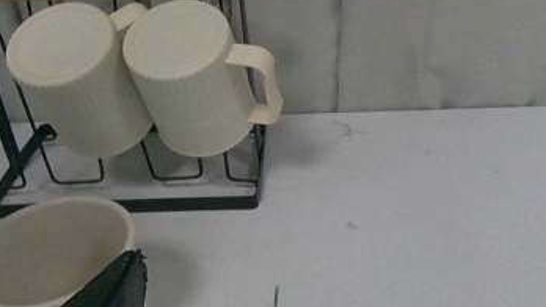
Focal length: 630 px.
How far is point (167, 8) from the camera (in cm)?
44.1
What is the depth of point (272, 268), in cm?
45.6
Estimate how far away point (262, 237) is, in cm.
48.5
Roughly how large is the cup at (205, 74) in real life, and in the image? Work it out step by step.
Physical size: about 11.6 cm
Endpoints: (170, 1), (238, 141)
Size in the image = sqrt((238 - 170)^2 + (141 - 1)^2) = 156 px
